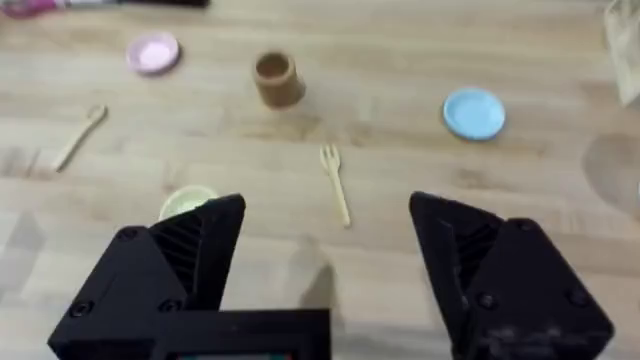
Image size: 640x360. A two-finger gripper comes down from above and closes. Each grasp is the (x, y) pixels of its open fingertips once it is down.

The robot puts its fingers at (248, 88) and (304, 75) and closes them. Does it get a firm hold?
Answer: Yes

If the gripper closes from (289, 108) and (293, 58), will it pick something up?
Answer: Yes

